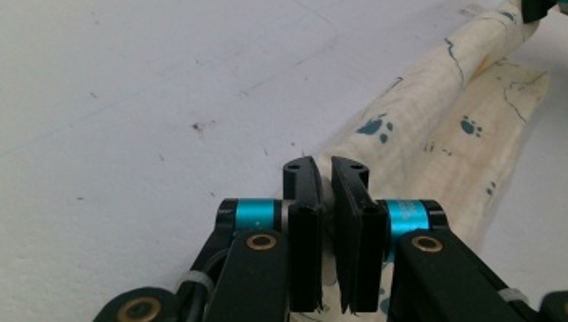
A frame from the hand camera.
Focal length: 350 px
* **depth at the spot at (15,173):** 15.0cm.
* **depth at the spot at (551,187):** 21.8cm.
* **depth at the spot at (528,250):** 18.0cm.
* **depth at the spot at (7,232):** 13.3cm.
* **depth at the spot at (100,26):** 22.8cm.
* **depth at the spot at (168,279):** 13.4cm.
